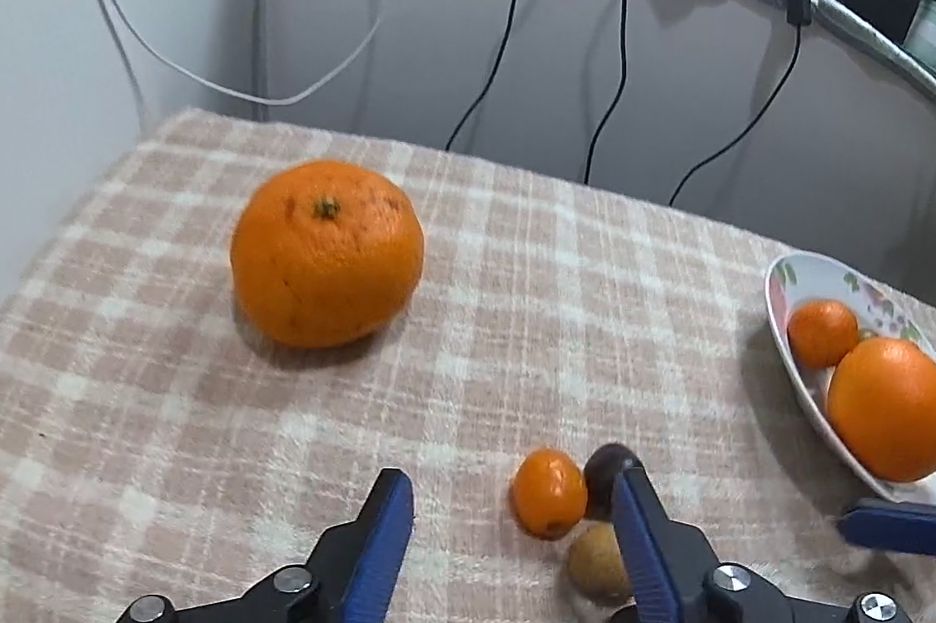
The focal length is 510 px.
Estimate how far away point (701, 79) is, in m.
0.41
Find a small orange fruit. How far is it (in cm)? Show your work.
Location: (546, 485)
Edges: (518, 523), (576, 465)
Size in the image = sqrt((576 - 518)**2 + (523 - 465)**2) = 82 px
Real size ~ 2.6 cm
Depth = focal length * real size / size in the image = 510 * 2.6 / 82 = 16.2 cm
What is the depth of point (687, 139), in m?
0.47
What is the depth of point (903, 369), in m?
0.18
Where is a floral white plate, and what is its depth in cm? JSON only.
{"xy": [796, 279], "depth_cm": 26.7}
